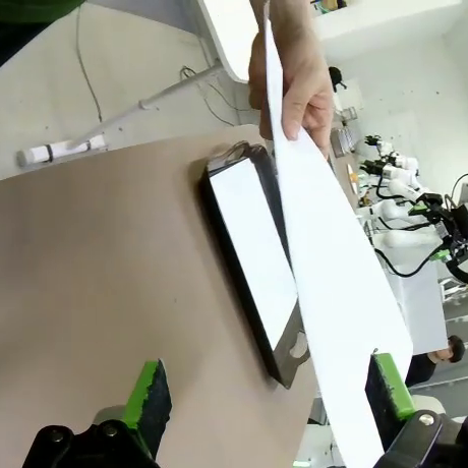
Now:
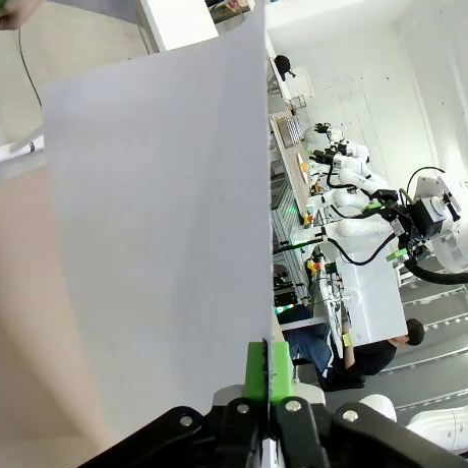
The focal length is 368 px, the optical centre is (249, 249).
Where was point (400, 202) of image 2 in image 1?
[445, 207]
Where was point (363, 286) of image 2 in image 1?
[407, 298]
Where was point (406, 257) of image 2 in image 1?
[448, 258]
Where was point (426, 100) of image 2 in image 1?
out of view
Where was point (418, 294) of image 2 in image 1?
[461, 311]
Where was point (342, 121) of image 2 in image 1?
[392, 134]
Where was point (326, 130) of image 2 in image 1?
[376, 143]
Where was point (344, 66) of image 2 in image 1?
[394, 79]
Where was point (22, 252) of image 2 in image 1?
[99, 221]
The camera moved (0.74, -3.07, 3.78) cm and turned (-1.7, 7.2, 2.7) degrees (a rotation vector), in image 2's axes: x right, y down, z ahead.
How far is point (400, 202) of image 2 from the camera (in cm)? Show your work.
Match in image 1: (445, 207)
Lens distortion: too large to triangulate
Depth: about 67.2 cm
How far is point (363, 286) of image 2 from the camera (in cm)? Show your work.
Match in image 1: (407, 298)
Lens distortion: too large to triangulate
Depth: about 238.4 cm
